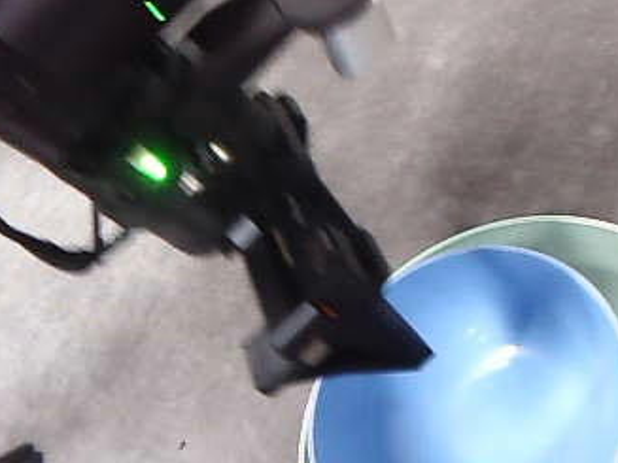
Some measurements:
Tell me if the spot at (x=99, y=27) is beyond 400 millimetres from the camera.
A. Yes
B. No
B.
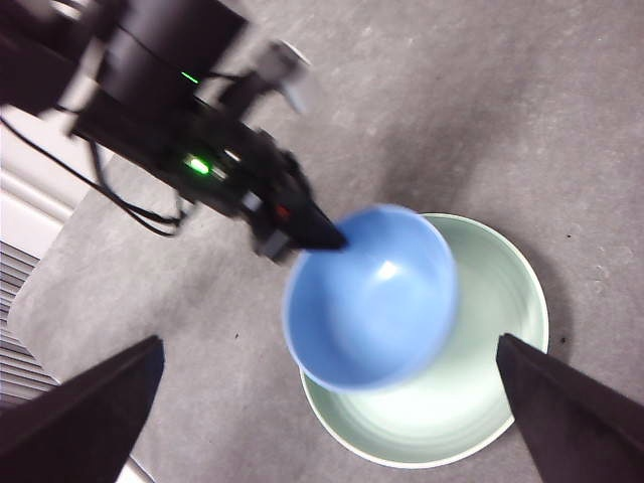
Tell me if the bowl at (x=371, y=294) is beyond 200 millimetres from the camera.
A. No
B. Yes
B.
